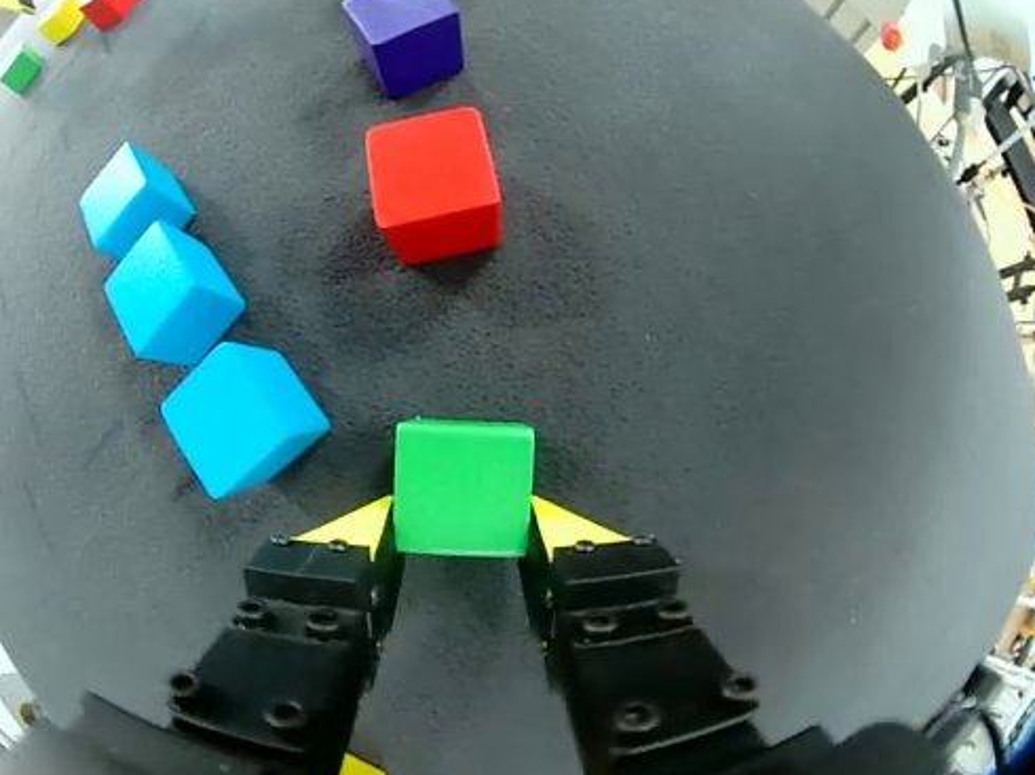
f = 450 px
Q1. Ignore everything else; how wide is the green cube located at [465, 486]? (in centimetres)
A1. about 3.0 cm

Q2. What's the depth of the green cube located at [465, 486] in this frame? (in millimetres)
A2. about 90 mm

